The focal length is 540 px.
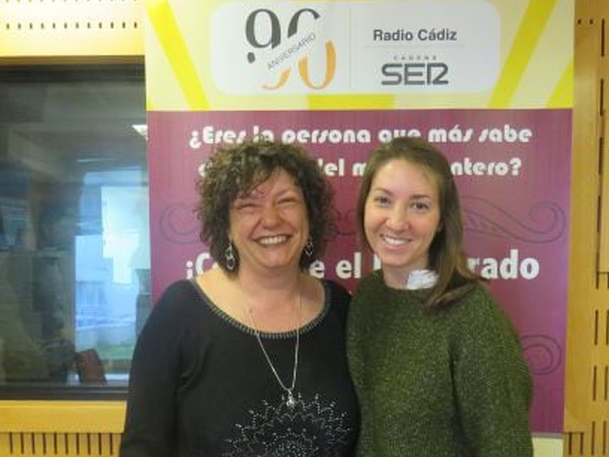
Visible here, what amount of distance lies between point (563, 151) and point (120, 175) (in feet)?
5.26

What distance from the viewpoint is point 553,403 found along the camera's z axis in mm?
1783

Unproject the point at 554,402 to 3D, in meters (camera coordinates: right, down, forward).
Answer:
(0.82, 0.57, 1.78)

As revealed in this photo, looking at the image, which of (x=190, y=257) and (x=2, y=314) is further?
(x=2, y=314)

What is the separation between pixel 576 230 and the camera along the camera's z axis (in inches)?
73.8

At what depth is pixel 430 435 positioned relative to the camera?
3.60 ft

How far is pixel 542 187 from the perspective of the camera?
175cm

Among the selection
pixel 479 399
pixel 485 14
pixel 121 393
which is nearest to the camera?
pixel 479 399

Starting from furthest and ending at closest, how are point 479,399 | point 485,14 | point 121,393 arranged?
point 121,393
point 485,14
point 479,399

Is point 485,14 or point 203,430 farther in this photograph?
point 485,14

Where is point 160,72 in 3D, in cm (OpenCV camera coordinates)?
(-47, -51, 177)

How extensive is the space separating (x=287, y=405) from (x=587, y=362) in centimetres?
126

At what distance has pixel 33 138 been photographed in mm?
2151

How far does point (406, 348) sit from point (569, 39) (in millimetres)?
1190

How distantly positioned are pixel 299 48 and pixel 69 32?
822 mm

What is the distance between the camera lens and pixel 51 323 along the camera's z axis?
2.19 meters

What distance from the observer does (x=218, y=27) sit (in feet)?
5.78

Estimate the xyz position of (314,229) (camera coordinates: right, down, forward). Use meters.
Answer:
(0.02, 0.00, 1.36)

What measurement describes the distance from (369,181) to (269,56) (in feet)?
2.48

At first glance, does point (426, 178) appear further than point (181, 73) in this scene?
No

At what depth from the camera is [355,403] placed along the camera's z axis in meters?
1.22

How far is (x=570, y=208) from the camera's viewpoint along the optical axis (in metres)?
1.79

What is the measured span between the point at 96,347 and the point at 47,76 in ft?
3.54
